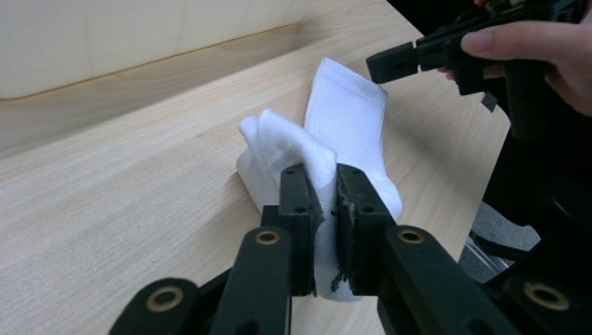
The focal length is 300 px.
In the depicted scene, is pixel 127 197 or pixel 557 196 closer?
pixel 127 197

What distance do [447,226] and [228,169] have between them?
0.19 m

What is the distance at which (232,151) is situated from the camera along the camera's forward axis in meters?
0.20

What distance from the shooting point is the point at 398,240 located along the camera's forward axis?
6.8 cm

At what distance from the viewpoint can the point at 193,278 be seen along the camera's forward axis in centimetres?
14.7

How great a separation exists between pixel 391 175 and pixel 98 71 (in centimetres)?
21.8

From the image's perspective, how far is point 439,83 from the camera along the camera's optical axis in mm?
393

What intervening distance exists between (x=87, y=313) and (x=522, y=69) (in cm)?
29.3

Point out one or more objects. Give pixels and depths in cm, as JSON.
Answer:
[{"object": "white fabric", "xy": [349, 110], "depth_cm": 25.7}]

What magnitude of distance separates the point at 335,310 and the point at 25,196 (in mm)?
163

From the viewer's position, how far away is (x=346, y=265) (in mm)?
83

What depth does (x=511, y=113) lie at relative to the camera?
0.801ft

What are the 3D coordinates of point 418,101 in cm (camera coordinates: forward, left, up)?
(34.1, -13.8, 7.5)

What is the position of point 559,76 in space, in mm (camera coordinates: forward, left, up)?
(204, -178, 62)

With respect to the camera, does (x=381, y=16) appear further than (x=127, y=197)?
Yes

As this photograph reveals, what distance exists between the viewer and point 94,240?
0.14 meters

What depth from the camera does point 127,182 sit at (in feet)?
0.52

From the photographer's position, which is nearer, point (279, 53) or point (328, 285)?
point (328, 285)
